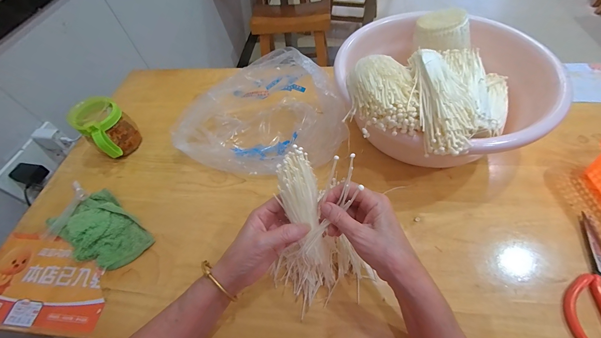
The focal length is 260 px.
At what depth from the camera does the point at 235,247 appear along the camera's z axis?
30.5 centimetres

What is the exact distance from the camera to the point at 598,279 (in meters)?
0.346

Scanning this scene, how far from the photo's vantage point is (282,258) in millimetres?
379

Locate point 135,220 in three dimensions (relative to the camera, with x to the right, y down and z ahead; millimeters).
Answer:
(-280, 87, 446)

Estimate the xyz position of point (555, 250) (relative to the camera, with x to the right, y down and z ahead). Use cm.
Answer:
(36.5, 11.6, 37.5)

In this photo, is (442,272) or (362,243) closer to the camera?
(362,243)

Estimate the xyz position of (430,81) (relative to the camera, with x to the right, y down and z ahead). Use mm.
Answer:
(162, -109, 328)

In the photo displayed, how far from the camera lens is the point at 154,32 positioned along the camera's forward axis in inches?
40.02

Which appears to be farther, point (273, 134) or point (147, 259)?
point (273, 134)

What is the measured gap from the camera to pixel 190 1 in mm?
1180

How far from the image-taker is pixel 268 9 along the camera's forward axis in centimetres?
188.1

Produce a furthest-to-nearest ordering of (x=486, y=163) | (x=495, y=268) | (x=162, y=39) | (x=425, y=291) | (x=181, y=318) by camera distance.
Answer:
(x=162, y=39)
(x=486, y=163)
(x=495, y=268)
(x=181, y=318)
(x=425, y=291)

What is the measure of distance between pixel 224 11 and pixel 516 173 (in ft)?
6.008

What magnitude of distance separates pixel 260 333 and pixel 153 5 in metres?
1.161

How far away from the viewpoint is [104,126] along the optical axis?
466 mm

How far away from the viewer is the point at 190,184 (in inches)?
19.22

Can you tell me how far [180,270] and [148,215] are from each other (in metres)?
0.123

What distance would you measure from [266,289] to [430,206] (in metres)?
0.288

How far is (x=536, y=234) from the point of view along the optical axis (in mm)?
392

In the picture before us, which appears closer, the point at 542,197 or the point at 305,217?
the point at 305,217

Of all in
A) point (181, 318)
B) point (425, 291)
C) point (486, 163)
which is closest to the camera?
point (425, 291)

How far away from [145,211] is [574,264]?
0.661 m

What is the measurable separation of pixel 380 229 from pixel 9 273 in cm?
56.8
